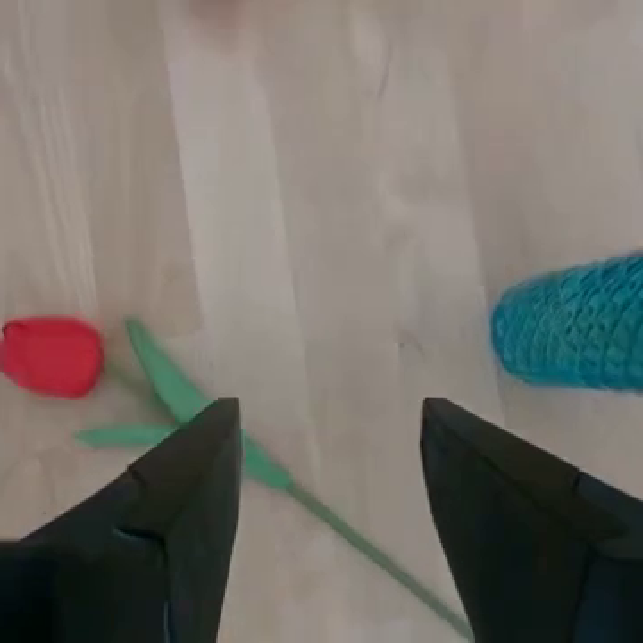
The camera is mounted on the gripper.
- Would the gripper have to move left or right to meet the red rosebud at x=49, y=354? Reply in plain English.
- left
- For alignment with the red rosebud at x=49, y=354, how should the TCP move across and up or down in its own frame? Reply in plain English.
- The gripper should go 10.8 cm to the left and 4.2 cm down.
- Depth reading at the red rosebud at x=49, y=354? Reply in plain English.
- Roughly 24.5 cm.
